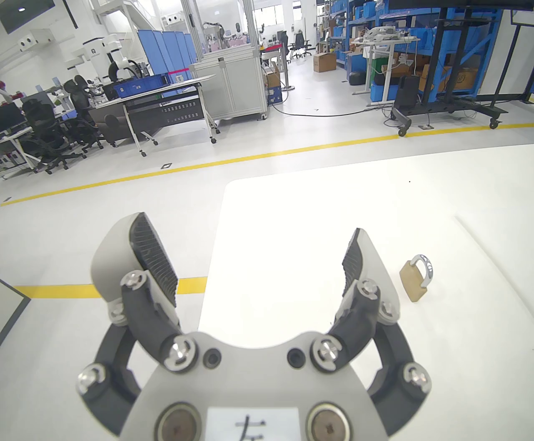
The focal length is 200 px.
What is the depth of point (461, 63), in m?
2.00
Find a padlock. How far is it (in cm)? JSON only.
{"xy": [412, 281], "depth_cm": 25.4}
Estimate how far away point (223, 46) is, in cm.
265.6
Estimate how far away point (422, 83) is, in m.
2.19
